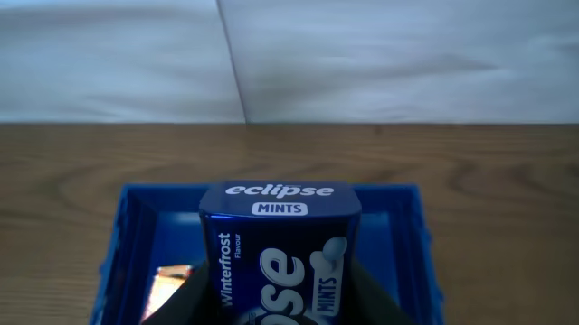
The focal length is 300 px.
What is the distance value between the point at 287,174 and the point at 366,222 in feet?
0.382

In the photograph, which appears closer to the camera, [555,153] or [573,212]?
[573,212]

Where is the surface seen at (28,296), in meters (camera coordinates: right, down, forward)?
(-0.289, 0.146, 0.328)

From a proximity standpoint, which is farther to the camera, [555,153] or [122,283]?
[555,153]

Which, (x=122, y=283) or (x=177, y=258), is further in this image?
(x=177, y=258)

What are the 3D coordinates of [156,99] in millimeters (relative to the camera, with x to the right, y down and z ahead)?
(-162, -81, 366)

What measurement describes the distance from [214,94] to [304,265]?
319mm

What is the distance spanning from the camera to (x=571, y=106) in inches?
14.54

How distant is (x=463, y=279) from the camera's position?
1.092ft

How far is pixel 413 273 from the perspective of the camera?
11.24 inches

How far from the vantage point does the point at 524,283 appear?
13.03 inches

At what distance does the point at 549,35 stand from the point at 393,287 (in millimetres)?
289

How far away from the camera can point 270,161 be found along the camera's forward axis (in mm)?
399

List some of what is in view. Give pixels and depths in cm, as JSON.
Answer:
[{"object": "tray", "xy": [397, 203], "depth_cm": 32.1}, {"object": "white-lettered blue box", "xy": [278, 244], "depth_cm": 6.0}]

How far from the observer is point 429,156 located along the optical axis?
0.400 m

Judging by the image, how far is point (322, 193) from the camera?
67mm

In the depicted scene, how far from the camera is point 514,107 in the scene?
370mm

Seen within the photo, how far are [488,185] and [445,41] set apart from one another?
20.9 centimetres
